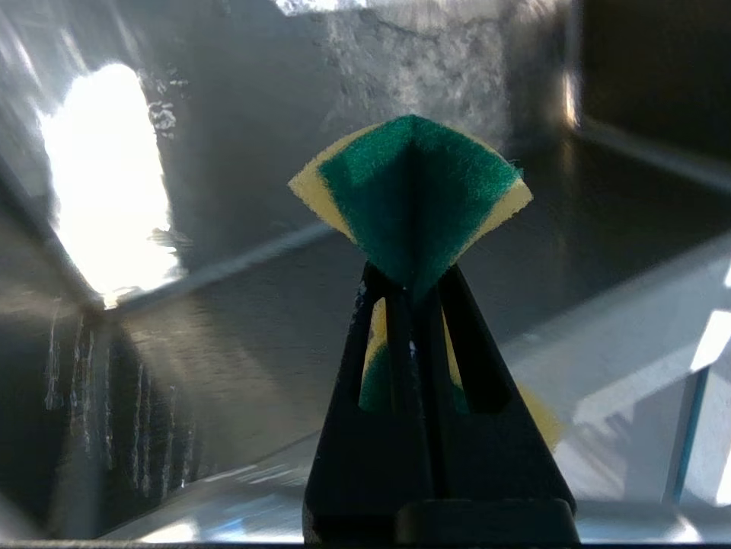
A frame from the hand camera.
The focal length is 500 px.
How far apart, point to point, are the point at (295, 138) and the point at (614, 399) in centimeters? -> 31.9 centimetres
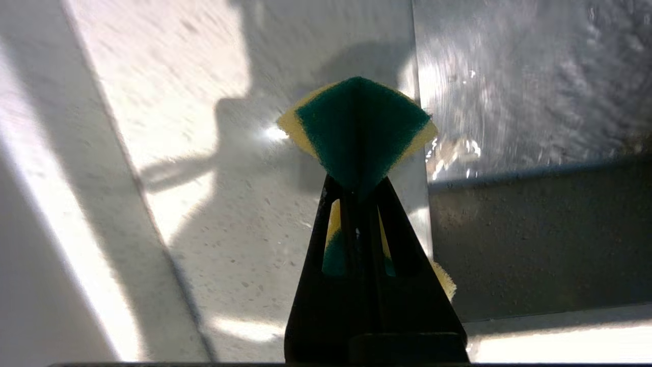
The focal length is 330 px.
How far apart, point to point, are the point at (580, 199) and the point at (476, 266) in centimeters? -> 15.2 centimetres
